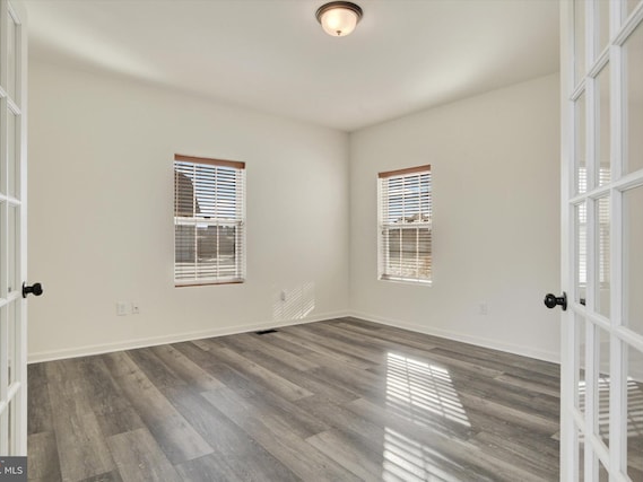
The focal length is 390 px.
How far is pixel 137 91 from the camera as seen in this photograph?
3901 mm

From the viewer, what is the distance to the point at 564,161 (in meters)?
1.27

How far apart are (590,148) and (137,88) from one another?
4030 millimetres

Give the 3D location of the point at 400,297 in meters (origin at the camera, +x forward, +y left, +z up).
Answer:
(4.92, -0.98, -0.70)

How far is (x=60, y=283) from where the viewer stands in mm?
3496

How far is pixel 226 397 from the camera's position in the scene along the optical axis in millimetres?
2676

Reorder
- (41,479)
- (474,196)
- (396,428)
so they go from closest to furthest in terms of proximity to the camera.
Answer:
1. (41,479)
2. (396,428)
3. (474,196)

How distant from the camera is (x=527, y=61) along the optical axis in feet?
11.2

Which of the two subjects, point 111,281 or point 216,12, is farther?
point 111,281

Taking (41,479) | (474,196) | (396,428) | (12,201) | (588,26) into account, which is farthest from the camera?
(474,196)

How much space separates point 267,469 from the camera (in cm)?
185

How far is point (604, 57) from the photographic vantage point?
3.13 ft

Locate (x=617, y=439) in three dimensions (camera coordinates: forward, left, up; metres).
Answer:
(0.89, -0.65, -0.44)

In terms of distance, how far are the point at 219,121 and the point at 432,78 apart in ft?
7.61

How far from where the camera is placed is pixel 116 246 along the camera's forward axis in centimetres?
378

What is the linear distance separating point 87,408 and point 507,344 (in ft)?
11.9

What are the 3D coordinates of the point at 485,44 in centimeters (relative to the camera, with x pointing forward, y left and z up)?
(313, -129, 155)

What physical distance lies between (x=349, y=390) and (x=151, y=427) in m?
1.33

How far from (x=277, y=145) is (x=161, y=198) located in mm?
1610

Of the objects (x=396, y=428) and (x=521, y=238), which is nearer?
(x=396, y=428)

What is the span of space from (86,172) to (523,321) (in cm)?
438

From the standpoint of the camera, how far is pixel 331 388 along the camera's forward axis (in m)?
2.86

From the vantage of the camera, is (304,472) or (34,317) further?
(34,317)
